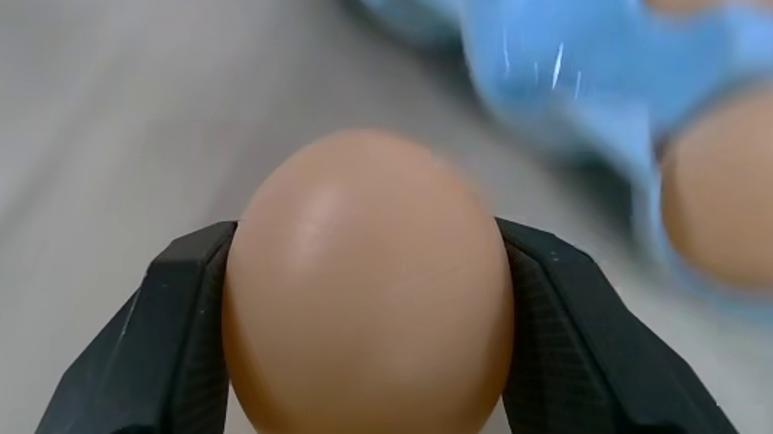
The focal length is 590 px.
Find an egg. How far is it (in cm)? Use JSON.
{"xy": [370, 306], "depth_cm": 7.2}
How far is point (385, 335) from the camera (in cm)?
7.1
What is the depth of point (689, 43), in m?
0.122
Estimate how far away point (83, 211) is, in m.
0.136
